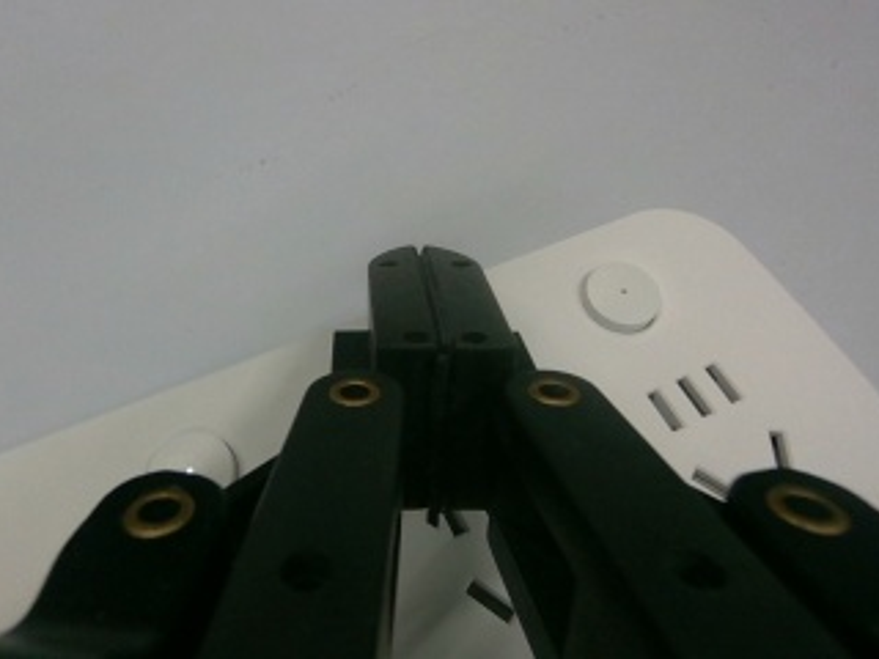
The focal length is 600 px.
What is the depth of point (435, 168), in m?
0.18
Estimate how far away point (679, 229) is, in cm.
12.5
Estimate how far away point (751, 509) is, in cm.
5.8
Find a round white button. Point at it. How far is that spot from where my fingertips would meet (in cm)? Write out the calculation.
Where the fingertips would meet: pixel (405, 303), depth ~ 10.8 cm
Round white button: pixel (619, 292), depth ~ 11.5 cm
Forward = object depth - fingertip depth = 11.5 - 10.8 = 0.7 cm
Right of the fingertips ~ 4.2 cm
Down from the fingertips ~ -0.3 cm
Distance = sqrt(forward**2 + right**2 + down**2) = sqrt(0.7**2 + 4.2**2 + (-0.3)**2) = 4.3 cm
